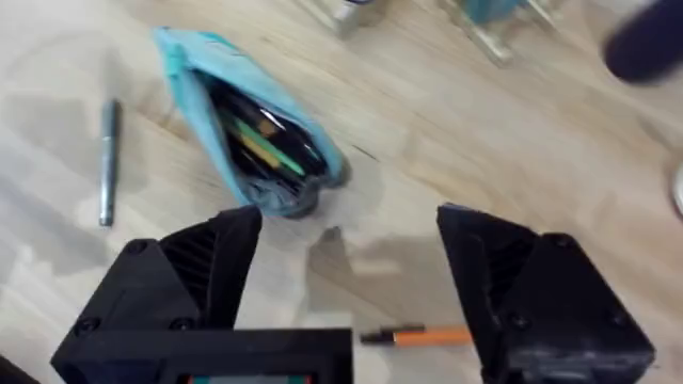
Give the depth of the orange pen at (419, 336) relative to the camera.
14.8 inches

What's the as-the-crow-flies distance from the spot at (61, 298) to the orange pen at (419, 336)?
14.8 inches

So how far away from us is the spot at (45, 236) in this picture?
16.7 inches

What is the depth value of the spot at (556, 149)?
16.0 inches

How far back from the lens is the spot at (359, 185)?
16.2 inches

